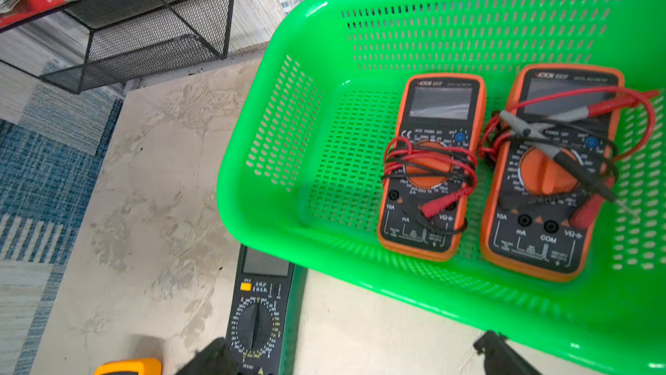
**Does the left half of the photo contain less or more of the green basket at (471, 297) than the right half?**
less

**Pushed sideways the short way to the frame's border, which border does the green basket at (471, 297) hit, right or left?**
right

